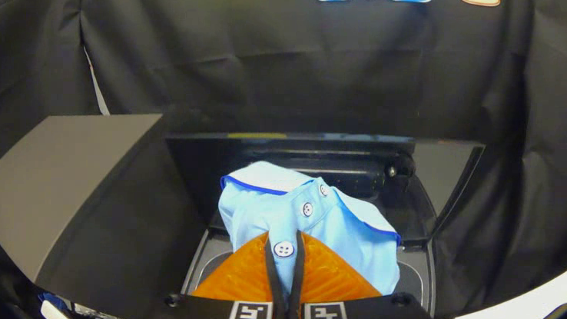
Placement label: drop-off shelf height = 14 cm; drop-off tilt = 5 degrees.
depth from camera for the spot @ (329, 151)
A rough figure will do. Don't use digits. Ten inches
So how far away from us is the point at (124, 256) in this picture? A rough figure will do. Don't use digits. Nine inches
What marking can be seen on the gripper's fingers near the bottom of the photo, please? Black-and-white square-patterned markers
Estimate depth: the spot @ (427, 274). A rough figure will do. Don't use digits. Twelve inches
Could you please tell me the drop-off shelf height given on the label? The drop-off shelf height is 14 cm.
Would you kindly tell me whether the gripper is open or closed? Closed, or nearly so
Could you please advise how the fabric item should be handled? Gently, without pulling the buttons
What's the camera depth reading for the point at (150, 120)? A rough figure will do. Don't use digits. Twelve inches
